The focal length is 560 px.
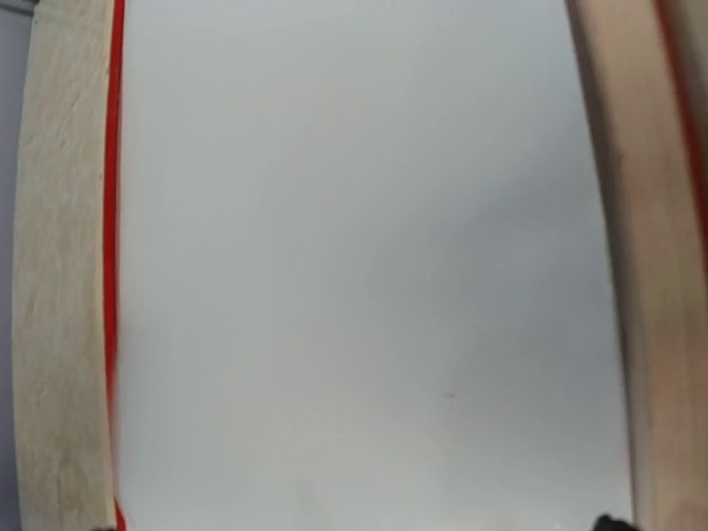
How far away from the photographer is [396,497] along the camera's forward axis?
0.184 meters

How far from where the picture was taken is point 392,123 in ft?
0.642

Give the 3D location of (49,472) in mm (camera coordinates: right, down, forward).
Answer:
(-284, 197, 480)

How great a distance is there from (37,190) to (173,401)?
36.9cm

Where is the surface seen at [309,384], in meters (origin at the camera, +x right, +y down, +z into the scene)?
(-0.015, 0.047, 0.220)

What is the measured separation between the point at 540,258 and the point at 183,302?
202 mm

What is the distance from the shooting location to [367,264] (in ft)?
0.659

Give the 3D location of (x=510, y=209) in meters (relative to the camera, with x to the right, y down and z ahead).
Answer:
(0.047, -0.016, 0.161)

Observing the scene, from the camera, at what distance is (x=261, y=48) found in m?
0.257

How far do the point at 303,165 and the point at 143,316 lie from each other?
16.5cm

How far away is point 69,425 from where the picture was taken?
43.4cm

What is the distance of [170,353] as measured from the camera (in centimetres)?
30.3

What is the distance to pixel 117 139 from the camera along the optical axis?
37.7 cm

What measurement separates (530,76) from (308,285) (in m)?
0.115

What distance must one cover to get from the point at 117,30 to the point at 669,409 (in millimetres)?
421

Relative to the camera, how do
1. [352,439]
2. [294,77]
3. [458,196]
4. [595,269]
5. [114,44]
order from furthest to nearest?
1. [114,44]
2. [294,77]
3. [352,439]
4. [458,196]
5. [595,269]

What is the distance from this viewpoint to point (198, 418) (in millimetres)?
279

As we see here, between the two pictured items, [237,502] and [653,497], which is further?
[237,502]

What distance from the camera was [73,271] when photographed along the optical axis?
43.4 cm

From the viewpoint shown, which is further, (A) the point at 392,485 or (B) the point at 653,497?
(A) the point at 392,485

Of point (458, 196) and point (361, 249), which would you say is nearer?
point (458, 196)

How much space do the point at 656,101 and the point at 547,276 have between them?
55 millimetres

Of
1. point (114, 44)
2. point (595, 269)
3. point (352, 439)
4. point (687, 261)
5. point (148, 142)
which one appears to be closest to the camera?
point (687, 261)
